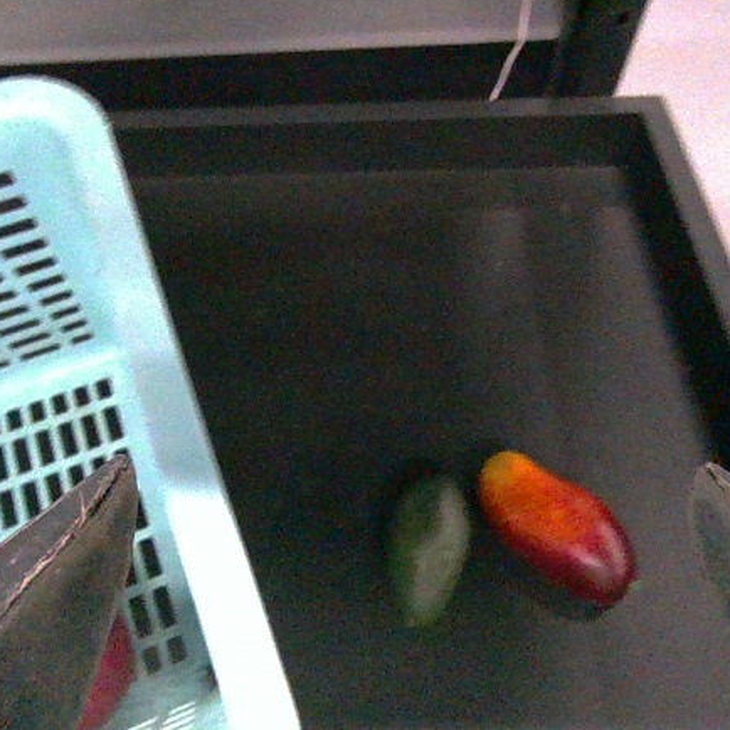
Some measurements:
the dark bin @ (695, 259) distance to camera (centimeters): 55.9
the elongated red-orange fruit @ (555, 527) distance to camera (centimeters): 45.1
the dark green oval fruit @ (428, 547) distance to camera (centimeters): 44.9
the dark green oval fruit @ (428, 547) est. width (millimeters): 56
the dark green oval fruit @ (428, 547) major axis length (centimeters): 9.7
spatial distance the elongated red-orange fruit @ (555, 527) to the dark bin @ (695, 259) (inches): 10.5
